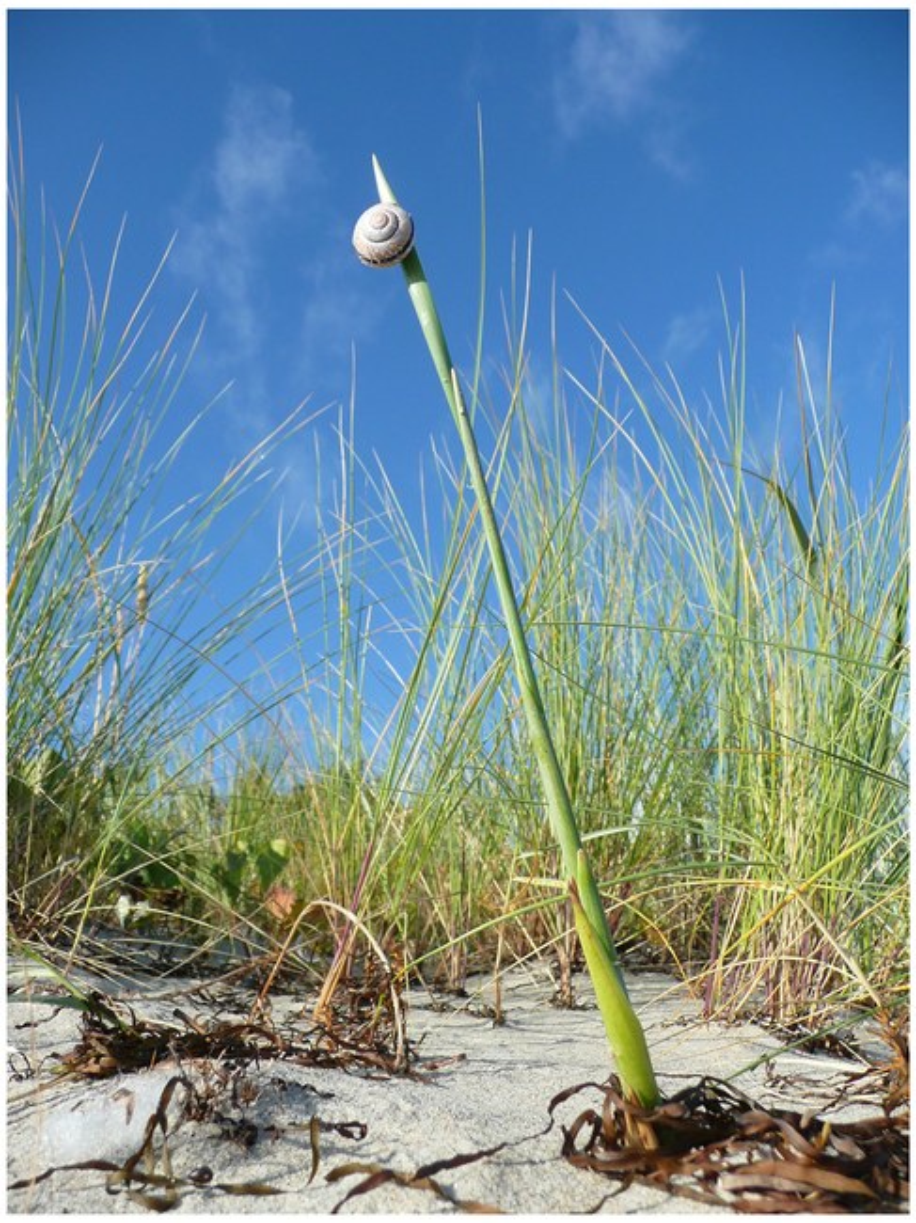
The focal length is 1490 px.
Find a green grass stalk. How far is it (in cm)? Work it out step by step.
Location: (538, 723)
Edges: (373, 158), (644, 1099)
Size in pixels = √((644 − 373)² + (1099 − 158)²) = 979 px
Real size ≈ 30.0 cm
Distance = focal length × real size / size in pixels = 1490 × 30.0 / 979 = 45.7 cm
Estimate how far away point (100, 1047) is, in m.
0.536
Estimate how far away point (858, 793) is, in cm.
68.9
